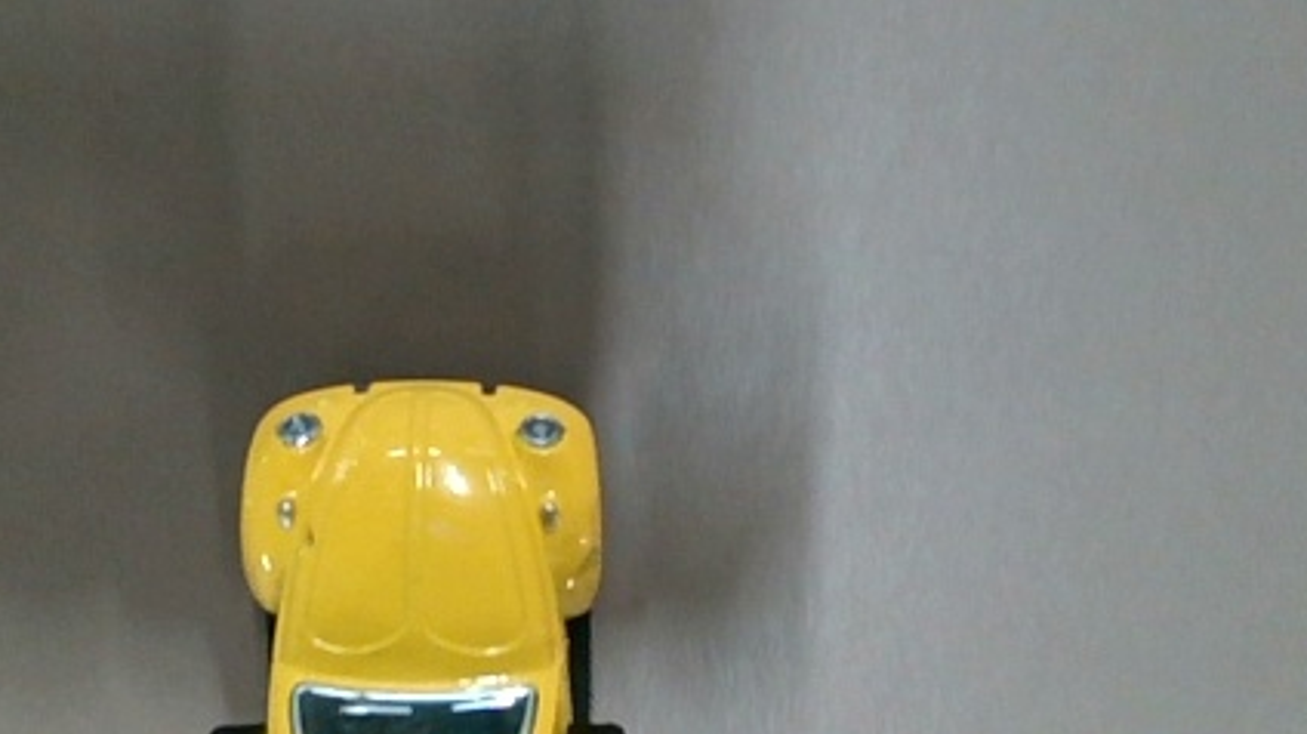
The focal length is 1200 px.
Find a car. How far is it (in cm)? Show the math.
Location: (417, 713)
Endpoints: (266, 730), (565, 730)
Size in the image = 565 − 266 = 299 px
Actual size ≈ 3.2 cm
Distance = focal length × actual size ÷ size in the image = 1200 × 3.2 ÷ 299 = 12.8 cm
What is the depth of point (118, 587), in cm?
17.7
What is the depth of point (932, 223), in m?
0.17
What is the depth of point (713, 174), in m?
0.17
